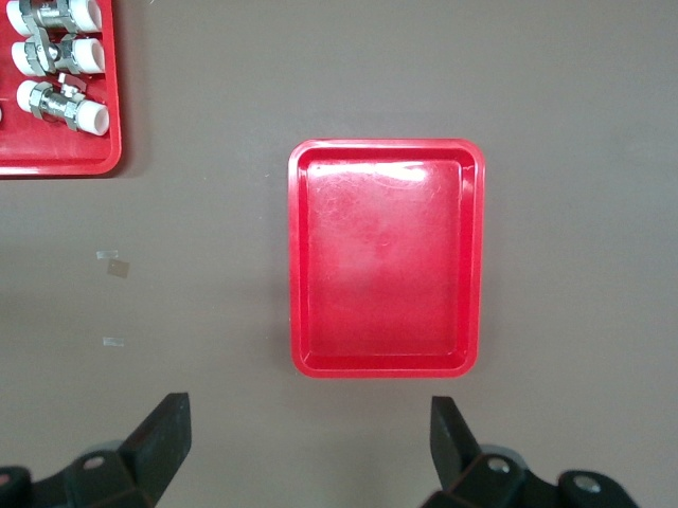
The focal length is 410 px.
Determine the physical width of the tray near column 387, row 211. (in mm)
261 millimeters

